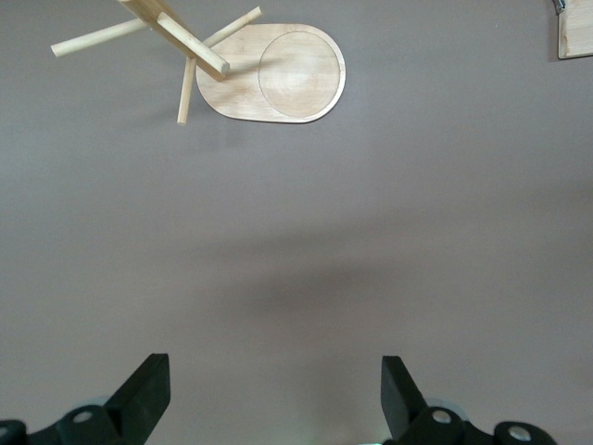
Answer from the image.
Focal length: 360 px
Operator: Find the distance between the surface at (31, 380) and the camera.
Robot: 63.6 cm
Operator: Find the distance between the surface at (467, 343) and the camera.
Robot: 61.3 cm
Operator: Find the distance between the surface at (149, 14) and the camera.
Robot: 27.6 cm
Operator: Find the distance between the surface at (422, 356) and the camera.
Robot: 61.9 cm
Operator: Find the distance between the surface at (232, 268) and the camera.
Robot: 59.0 cm
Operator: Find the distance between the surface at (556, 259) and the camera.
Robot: 58.1 cm
